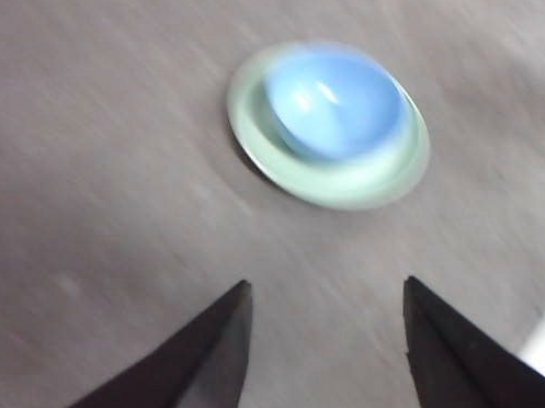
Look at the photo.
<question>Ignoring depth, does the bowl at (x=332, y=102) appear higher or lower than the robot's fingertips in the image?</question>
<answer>higher</answer>
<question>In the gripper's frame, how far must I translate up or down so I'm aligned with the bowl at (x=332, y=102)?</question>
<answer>down by 4.3 cm</answer>
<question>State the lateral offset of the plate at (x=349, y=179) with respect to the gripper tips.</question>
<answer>right by 1.8 cm</answer>
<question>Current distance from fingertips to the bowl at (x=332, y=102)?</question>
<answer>about 42.0 cm</answer>
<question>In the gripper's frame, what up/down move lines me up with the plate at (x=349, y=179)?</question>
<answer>down by 10.5 cm</answer>
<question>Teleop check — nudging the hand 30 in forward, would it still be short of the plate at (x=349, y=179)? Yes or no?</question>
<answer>no</answer>
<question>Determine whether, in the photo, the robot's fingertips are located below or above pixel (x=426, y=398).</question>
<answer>above</answer>
